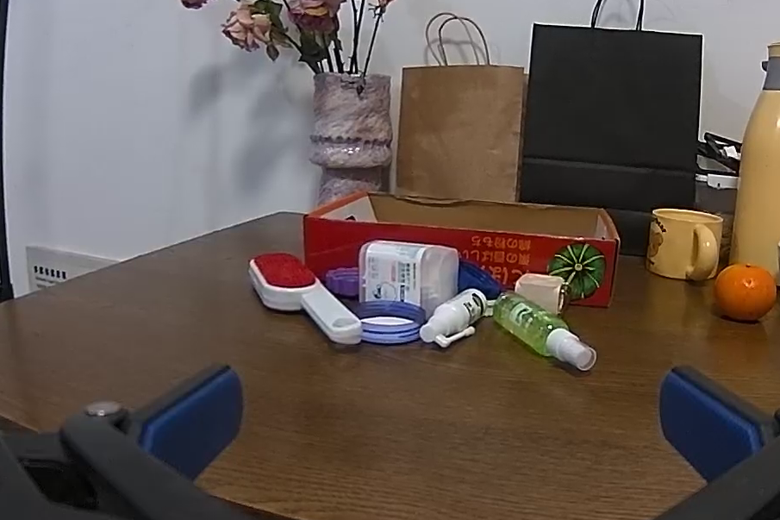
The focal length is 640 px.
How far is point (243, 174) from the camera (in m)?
1.167
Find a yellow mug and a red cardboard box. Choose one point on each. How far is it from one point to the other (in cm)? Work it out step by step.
Yellow mug: pixel (683, 241), depth: about 75.9 cm
Red cardboard box: pixel (511, 241), depth: about 63.9 cm
Difference in the image plane: about 22.7 cm
Depth difference = 75.9 - 63.9 = 12.0 cm
Straight-line distance = sqrt(difference in the image plane^2 + depth difference^2) = sqrt(22.7^2 + 12.0^2) = 25.7 cm
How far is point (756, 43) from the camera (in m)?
0.925
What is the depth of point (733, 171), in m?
0.868
